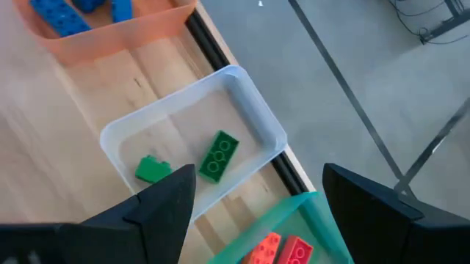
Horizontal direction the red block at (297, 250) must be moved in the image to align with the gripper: left.
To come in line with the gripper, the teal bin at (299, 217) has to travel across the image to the left.
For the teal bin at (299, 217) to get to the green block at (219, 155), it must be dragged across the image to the left.
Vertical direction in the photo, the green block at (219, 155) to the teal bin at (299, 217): down.
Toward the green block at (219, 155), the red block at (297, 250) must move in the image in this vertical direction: up.
